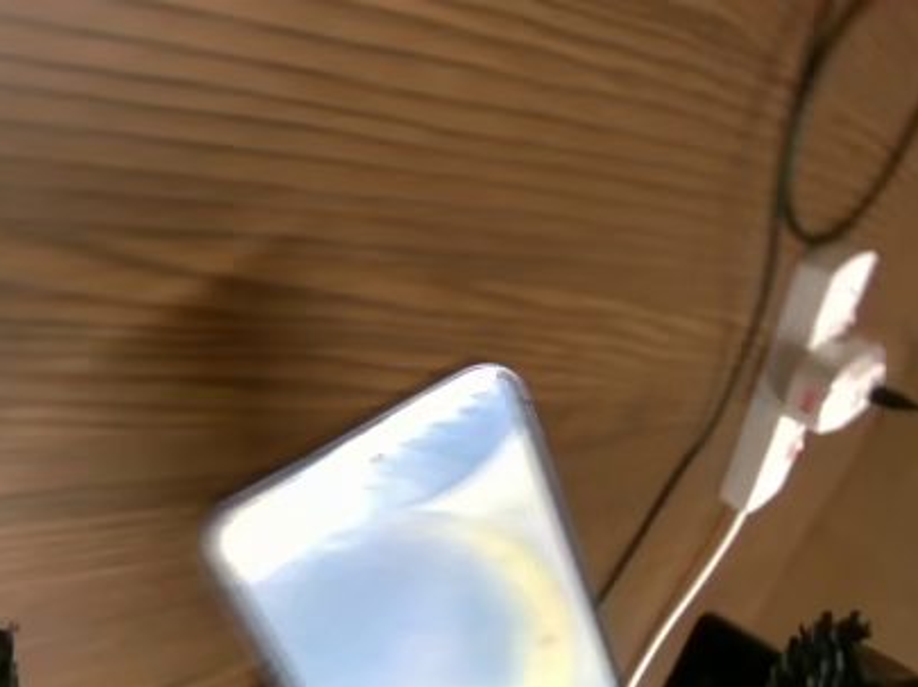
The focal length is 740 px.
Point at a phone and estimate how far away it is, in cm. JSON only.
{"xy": [391, 554], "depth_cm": 15.8}
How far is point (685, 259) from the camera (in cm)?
36.1
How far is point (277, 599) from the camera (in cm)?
15.2
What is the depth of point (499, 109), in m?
0.24
